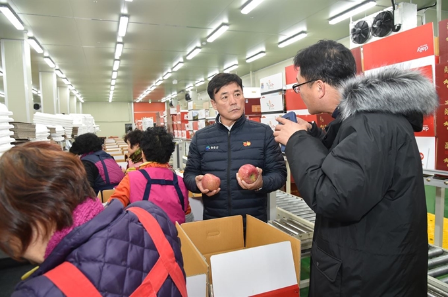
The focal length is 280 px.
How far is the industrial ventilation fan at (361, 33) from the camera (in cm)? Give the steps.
Edge pixels: (361, 20), (361, 44)
Real size ≈ 28.1 cm
Size in the image = 44 - 20 = 24 px
Distance from the camera = focal length * real size / size in the image = 280 * 28.1 / 24 = 327.8 cm
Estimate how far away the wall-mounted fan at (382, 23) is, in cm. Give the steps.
Edge pixels: (383, 11), (382, 37)
Real size ≈ 27.8 cm
Size in the image = sqrt((383 - 382)^2 + (37 - 11)^2) = 26 px
Distance from the camera = focal length * real size / size in the image = 280 * 27.8 / 26 = 299.4 cm
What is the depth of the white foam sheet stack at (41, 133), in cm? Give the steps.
Edge pixels: (42, 124), (42, 140)
Real size ≈ 17.9 cm
Size in the image = 140 - 124 = 16 px
Distance from the camera = focal length * real size / size in the image = 280 * 17.9 / 16 = 313.2 cm
